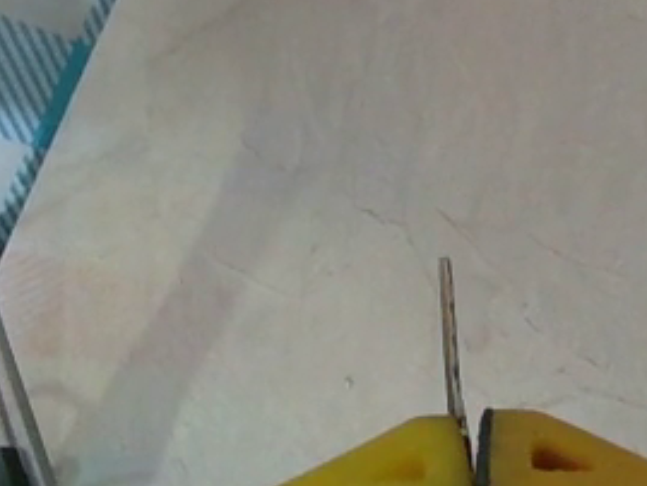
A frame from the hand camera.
(1) Tell me how far into the scene pixel (325, 128) sits, measured from the camera.
Solution: Approximately 40.3 centimeters.
(2) Tell me the distance from the viewpoint to pixel (566, 244).
Solution: Maybe 28.4 centimeters.
(3) What's the z-distance of pixel (564, 92) from the camera?
Solution: 29.6 centimeters.
(4) distance from pixel (566, 244) to pixel (376, 400)?
Solution: Best guess: 9.6 centimeters.
(5) Estimate depth: pixel (299, 140).
Solution: It's 41.7 centimeters away.
(6) From the camera's point of view, is pixel (612, 37) or pixel (376, 400) farther away?
Solution: Pixel (376, 400) is more distant.
